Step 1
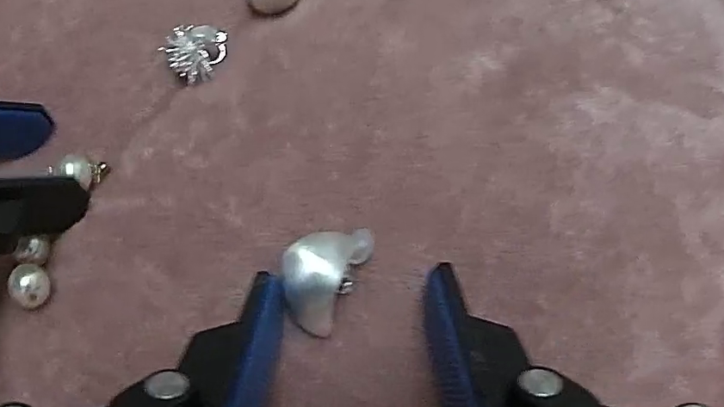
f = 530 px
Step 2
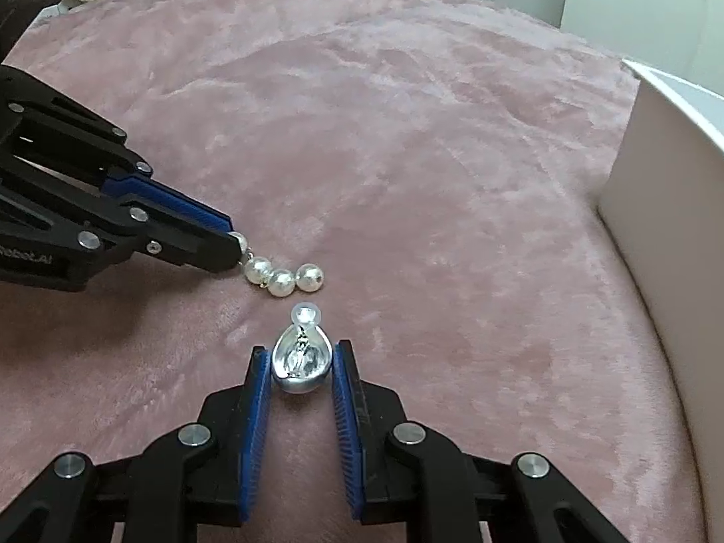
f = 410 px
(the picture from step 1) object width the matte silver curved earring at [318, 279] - 1.6 centimeters
